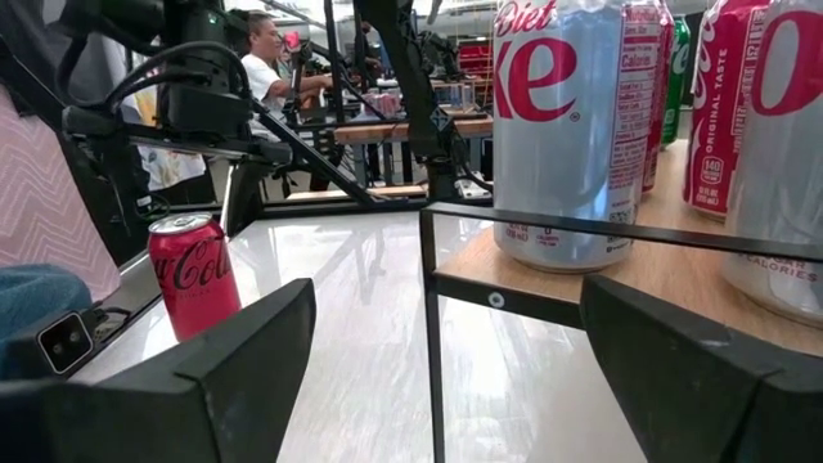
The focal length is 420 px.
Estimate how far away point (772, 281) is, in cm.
15.0
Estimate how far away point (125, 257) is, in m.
3.150
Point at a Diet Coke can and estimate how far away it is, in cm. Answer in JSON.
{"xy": [575, 45], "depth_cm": 14.9}
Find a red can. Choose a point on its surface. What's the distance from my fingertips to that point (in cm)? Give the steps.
Where the fingertips would meet: at (454, 304), depth ~ 10.9 cm
Red can: at (187, 237), depth ~ 37.5 cm
Forward = object depth - fingertip depth = 37.5 - 10.9 = 26.6 cm
Right of the fingertips ~ -21.7 cm
Down from the fingertips ~ -1.5 cm
Distance = sqrt(forward**2 + right**2 + down**2) = sqrt(26.6**2 + (-21.7)**2 + (-1.5)**2) = 34.4 cm
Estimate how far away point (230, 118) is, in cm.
35.9
